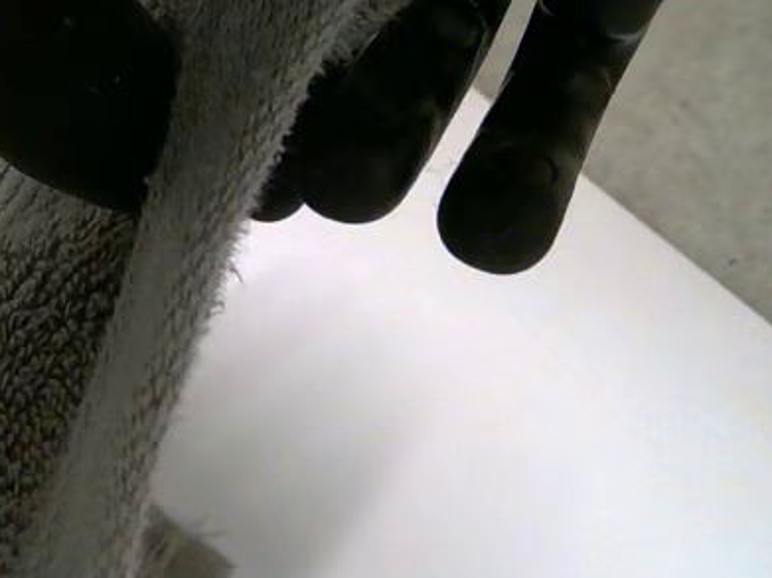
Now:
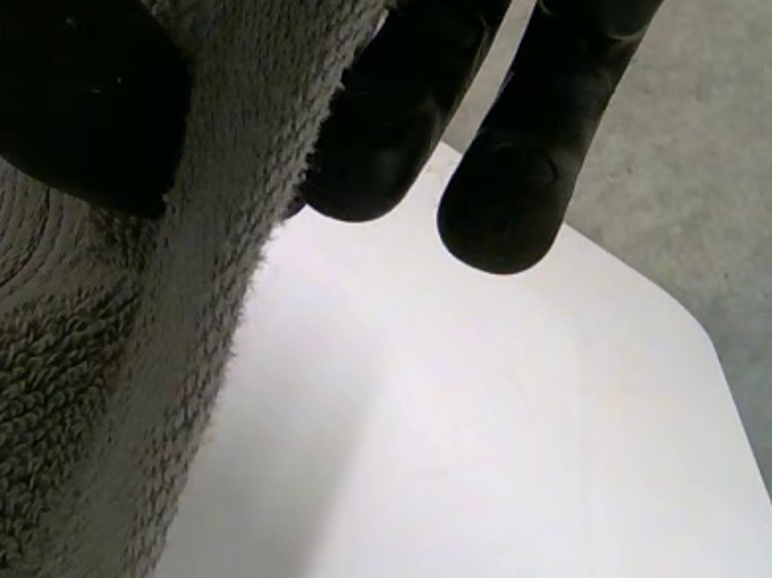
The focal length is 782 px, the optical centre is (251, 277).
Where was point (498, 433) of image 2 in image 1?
out of view
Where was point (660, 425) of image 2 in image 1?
out of view
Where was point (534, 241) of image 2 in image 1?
on the gripper
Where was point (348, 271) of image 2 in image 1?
[637, 447]
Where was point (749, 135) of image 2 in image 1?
out of view
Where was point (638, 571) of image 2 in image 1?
out of view
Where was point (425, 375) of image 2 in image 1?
out of view
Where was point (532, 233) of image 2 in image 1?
on the gripper
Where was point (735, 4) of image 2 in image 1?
out of view
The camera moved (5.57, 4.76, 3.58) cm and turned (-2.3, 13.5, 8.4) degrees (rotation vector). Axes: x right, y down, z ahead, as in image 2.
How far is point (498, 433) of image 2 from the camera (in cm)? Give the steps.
In image 1: out of view, so can't triangulate
Estimated depth ≈ 32.9 cm
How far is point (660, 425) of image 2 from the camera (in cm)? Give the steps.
In image 1: out of view, so can't triangulate
Estimated depth ≈ 41.6 cm
